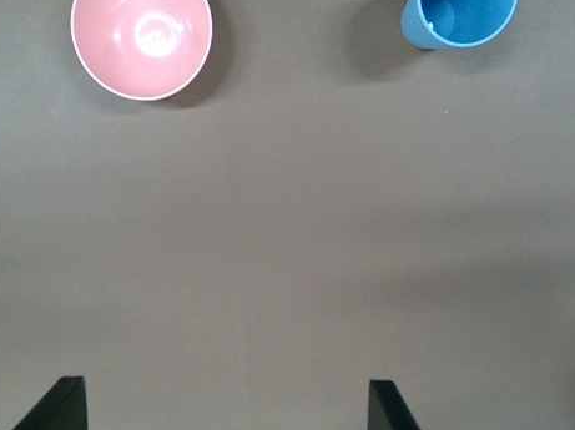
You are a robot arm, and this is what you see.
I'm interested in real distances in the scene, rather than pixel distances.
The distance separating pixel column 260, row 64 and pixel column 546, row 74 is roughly 0.301 m.
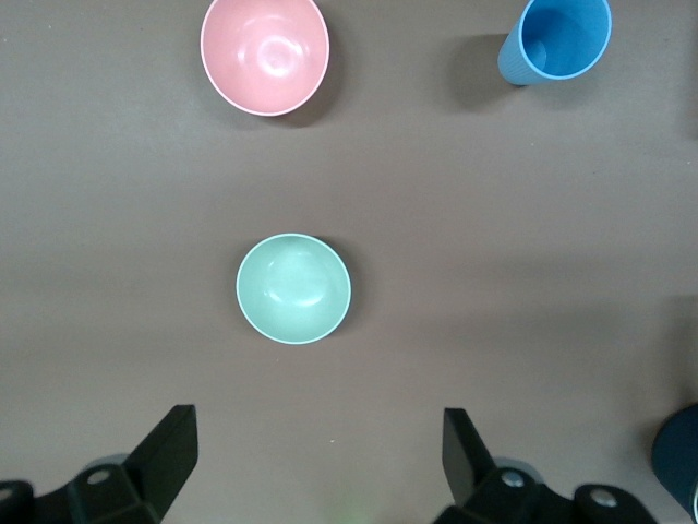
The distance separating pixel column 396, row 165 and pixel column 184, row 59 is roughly 0.278 m.
